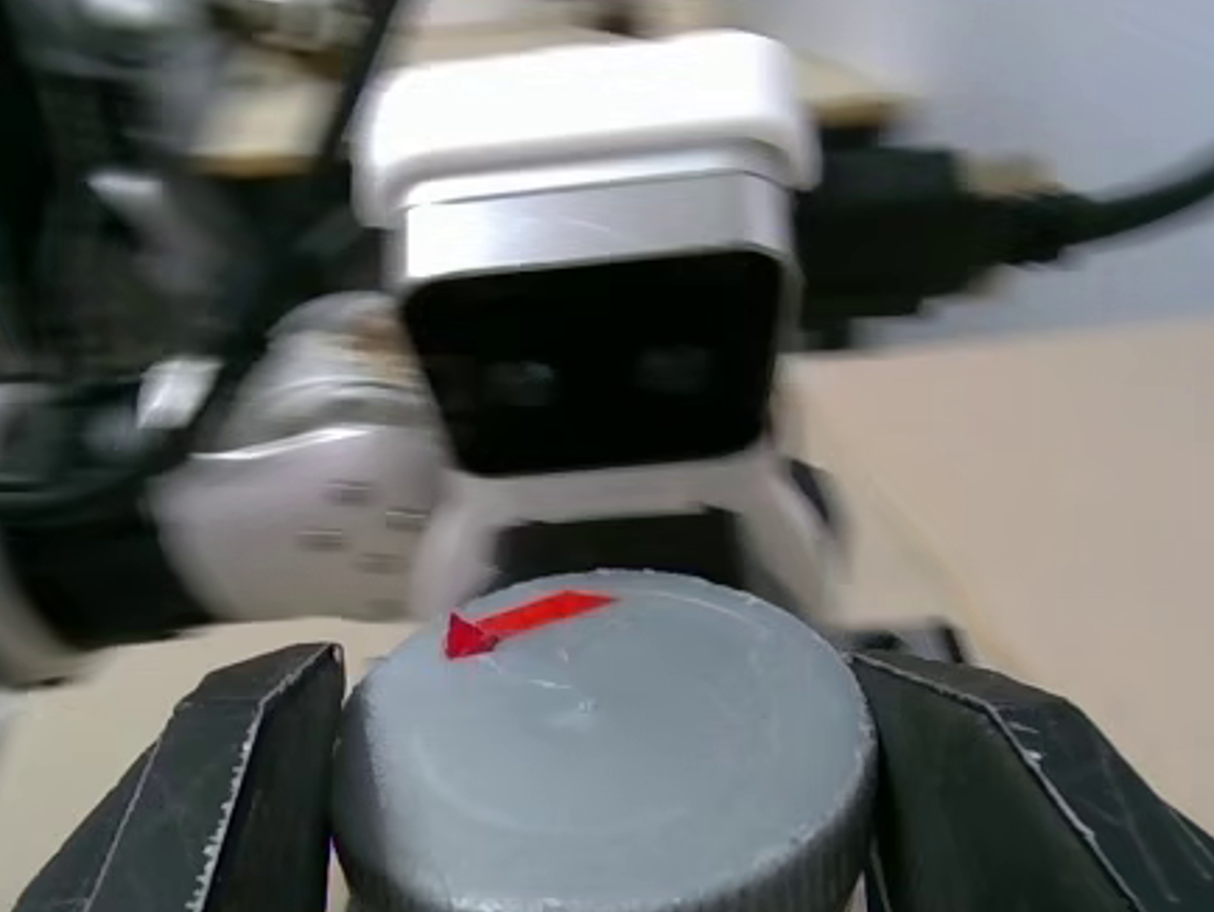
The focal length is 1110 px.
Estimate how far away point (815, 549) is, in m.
0.16
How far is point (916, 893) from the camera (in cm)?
8.7
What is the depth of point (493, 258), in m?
0.11
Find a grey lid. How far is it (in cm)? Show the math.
Location: (611, 807)
Edge pixels: (337, 787), (871, 787)
Size in the image = 871 - 337 = 534 px
Real size ≈ 4.3 cm
Distance = focal length · real size / size in the image = 1110 · 4.3 / 534 = 8.9 cm
